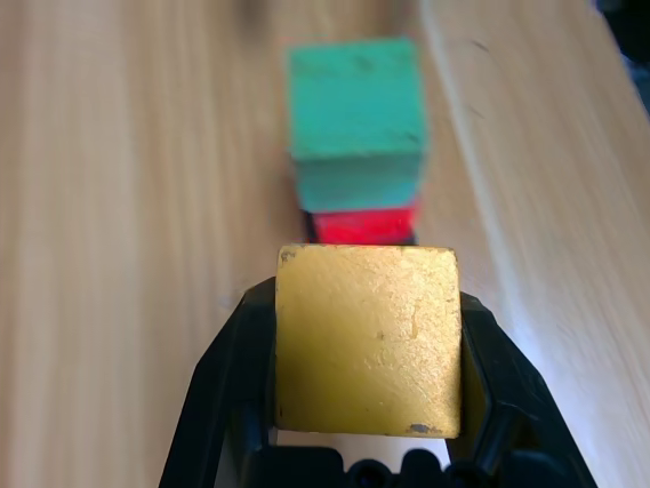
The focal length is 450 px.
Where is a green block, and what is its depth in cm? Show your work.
Location: (356, 94)
Opposite edges: (352, 44), (364, 208)
Span in the image = sqrt((364 - 352)^2 + (208 - 44)^2) = 164 px
Physical span ≈ 5.3 cm
Depth = focal length * physical span / span in the image = 450 * 5.3 / 164 = 14.5 cm
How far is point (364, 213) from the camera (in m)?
0.167
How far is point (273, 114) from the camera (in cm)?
23.0
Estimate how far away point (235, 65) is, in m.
0.241
